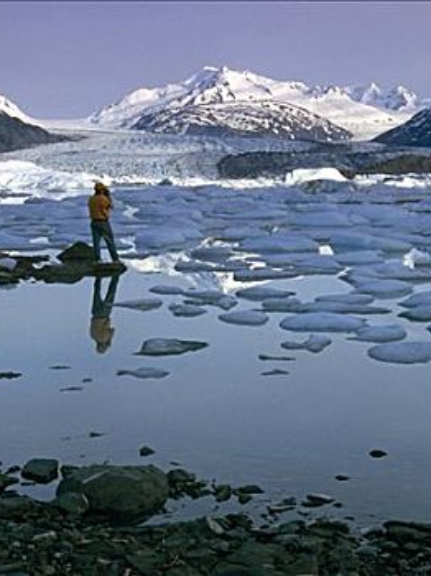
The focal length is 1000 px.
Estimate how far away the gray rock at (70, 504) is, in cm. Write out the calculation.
Endpoints: (51, 500), (88, 508)
Physical size ≈ 18.1 cm
Apparent size = √((88 − 51)² + (508 − 500)²) = 38 px
Depth = focal length × physical size / apparent size = 1000 × 18.1 / 38 = 476.3 cm
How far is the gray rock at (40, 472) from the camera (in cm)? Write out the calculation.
Endpoints: (20, 470), (59, 470)
Physical size ≈ 20.6 cm
Apparent size = 59 − 20 = 39 px
Depth = focal length × physical size / apparent size = 1000 × 20.6 / 39 = 528.2 cm
